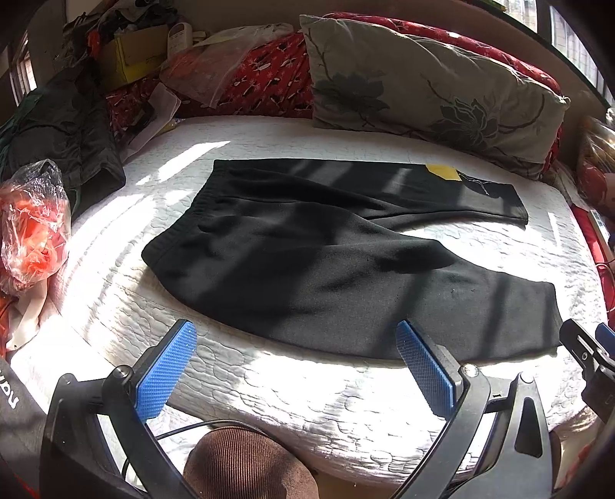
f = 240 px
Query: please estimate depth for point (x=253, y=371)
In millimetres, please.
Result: That's 194 millimetres.
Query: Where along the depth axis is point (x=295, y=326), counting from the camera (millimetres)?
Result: Roughly 197 millimetres from the viewpoint.
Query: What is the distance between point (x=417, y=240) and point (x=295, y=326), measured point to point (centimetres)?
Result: Roughly 14.9 centimetres in a straight line.
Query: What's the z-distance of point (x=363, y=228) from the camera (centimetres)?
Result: It's 23.9 centimetres away.
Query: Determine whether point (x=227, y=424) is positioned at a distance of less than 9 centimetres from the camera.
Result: nope
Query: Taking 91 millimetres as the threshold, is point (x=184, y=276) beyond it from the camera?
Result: yep
